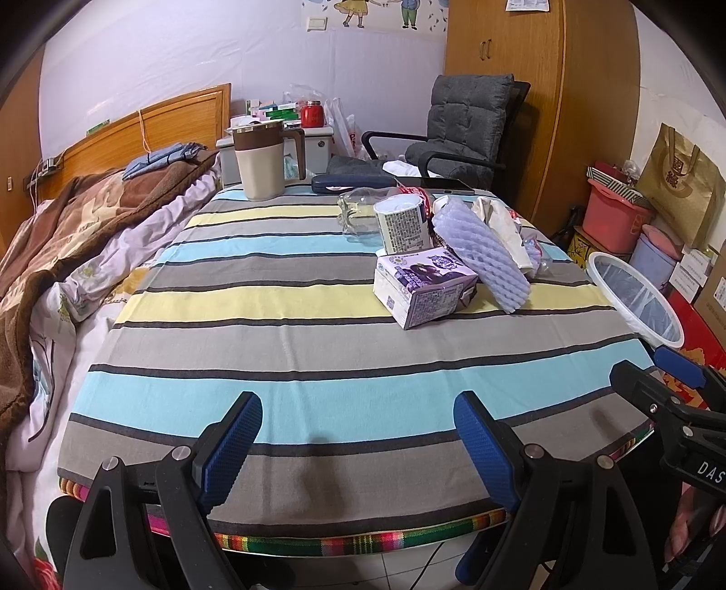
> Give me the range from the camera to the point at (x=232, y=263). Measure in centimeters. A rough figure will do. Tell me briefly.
The point at (x=232, y=263) appears at a camera distance of 27 cm.
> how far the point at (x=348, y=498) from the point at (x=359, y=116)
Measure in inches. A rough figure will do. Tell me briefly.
The point at (x=359, y=116) lies at a distance from the point at (x=348, y=498) of about 55 in.
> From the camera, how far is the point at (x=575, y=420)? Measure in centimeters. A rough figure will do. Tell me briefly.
The depth of the point at (x=575, y=420) is 15 cm.
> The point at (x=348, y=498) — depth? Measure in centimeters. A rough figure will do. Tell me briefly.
The estimated depth of the point at (x=348, y=498) from the camera is 12 cm.
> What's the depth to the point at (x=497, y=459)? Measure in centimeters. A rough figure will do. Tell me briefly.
The z-distance from the camera to the point at (x=497, y=459) is 7 cm.
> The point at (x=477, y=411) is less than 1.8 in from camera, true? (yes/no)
No.
